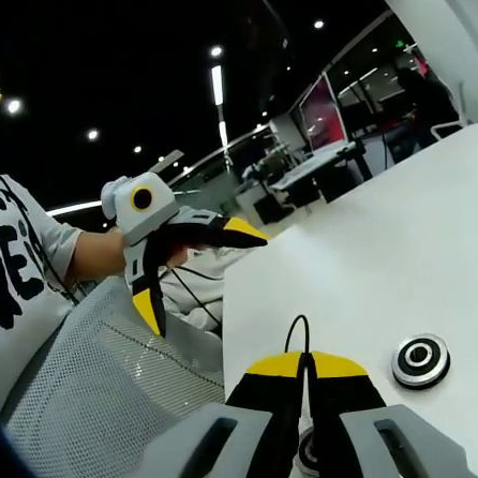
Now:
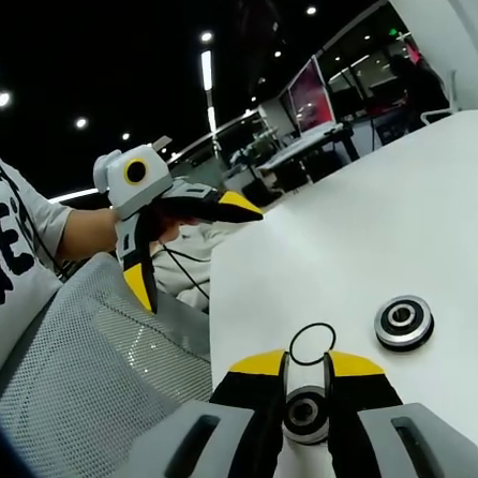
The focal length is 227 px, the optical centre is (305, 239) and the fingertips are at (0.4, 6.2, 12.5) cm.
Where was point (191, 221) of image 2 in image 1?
[198, 246]
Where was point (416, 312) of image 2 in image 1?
[433, 351]
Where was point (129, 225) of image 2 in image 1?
[137, 250]
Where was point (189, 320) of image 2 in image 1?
[196, 343]
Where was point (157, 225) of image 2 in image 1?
[164, 250]
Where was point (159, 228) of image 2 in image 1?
[167, 253]
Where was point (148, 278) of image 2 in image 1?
[156, 302]
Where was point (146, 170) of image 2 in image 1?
[152, 198]
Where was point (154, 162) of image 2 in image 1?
[160, 189]
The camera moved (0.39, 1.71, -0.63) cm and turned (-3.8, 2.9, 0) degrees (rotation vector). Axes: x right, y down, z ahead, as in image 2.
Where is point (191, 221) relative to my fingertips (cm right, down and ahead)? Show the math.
Same point in image 1: (198, 246)
Lens distortion: too large to triangulate
Depth by eye ≈ 24.0 cm
Right of the camera ≈ -13.3 cm
Down from the camera ≈ -2.1 cm
From the fingertips = (right, down, depth) − fingertips = (-13.3, -2.1, 24.0) − (0.4, 6.2, 12.5) = (-13.7, -8.3, 11.5) cm
Would closing now pinch that exact spot? no
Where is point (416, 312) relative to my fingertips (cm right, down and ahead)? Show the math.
Same point in image 1: (433, 351)
Lens distortion: too large to triangulate
Depth by eye ≈ 13.6 cm
Right of the camera ≈ 7.6 cm
Down from the camera ≈ 5.0 cm
From the fingertips = (right, down, depth) − fingertips = (7.6, 5.0, 13.6) − (0.4, 6.2, 12.5) = (7.2, -1.2, 1.1) cm
Would closing now pinch that exact spot? no
